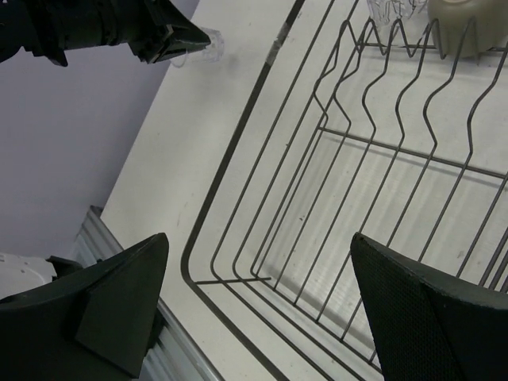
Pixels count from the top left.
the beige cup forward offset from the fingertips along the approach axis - 19.6 cm
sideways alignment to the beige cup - right by 16.1 cm
